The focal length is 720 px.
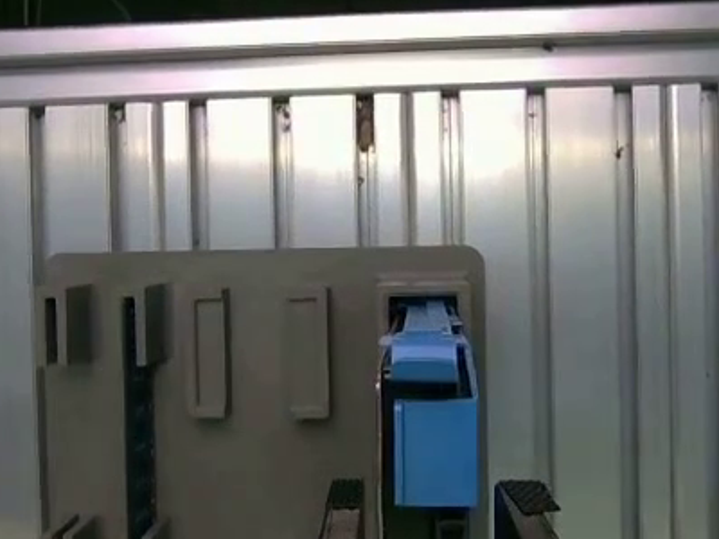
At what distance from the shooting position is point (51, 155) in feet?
1.136

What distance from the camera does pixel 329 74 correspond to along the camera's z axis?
13.07 inches

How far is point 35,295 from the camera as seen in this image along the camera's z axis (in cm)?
31.9

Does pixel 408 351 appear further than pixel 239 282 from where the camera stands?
No

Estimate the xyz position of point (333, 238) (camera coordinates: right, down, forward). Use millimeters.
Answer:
(-12, -15, 335)

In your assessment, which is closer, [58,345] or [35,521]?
[58,345]

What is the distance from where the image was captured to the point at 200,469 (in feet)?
1.107

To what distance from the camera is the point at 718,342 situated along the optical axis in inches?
12.70

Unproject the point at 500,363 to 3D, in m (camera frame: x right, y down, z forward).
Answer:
(0.066, 0.043, 0.330)

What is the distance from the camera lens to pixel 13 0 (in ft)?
3.952

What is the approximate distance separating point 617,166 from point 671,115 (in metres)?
0.034

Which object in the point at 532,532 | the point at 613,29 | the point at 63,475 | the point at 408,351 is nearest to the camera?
the point at 532,532

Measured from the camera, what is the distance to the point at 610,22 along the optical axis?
317 millimetres

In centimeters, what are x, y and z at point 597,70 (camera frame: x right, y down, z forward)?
(11.0, -9.2, 32.0)

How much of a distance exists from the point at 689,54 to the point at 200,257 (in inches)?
9.60

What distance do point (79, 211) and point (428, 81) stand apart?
178 millimetres

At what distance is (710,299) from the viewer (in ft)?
1.056

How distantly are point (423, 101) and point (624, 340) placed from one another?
14.5cm

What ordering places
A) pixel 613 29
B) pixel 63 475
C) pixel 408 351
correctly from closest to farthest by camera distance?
pixel 408 351 → pixel 613 29 → pixel 63 475

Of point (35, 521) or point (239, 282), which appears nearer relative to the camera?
point (239, 282)

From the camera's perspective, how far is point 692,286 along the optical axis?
0.322 meters

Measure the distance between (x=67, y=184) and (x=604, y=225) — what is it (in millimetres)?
256

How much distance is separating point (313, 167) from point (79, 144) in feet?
0.374
